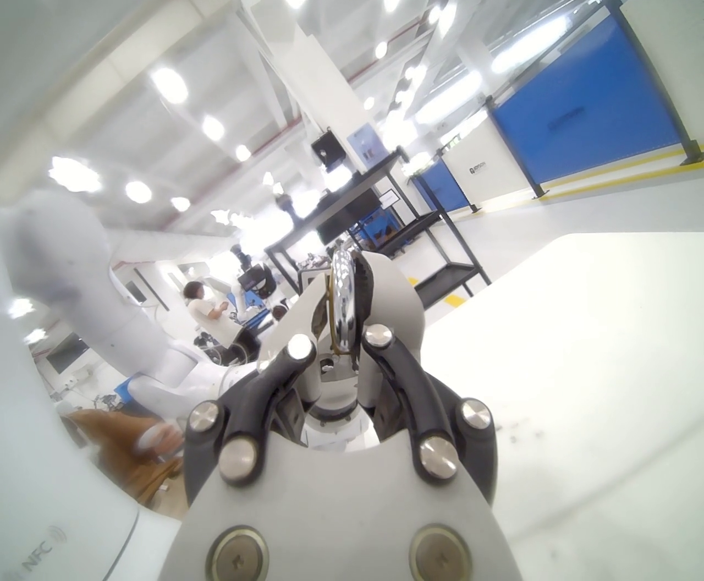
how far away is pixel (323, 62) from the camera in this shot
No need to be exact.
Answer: Close to 125 inches.
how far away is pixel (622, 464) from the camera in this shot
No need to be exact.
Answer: Close to 8 inches.
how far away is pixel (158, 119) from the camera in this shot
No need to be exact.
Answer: Close to 134 inches.
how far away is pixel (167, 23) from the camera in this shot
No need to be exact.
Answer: Close to 95 inches.
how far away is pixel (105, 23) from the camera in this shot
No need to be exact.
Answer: Close to 89 inches.
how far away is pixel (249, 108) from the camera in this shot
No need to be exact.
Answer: Close to 167 inches.
